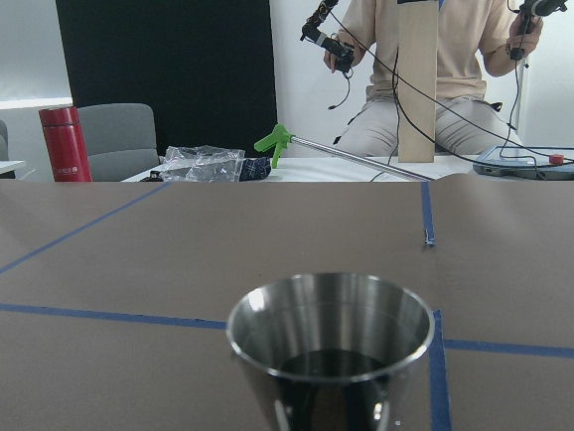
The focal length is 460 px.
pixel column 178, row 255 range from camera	46 cm
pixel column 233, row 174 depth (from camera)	105 cm
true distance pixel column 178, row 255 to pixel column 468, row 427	32 cm
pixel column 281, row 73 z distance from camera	249 cm
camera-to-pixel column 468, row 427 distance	22 cm
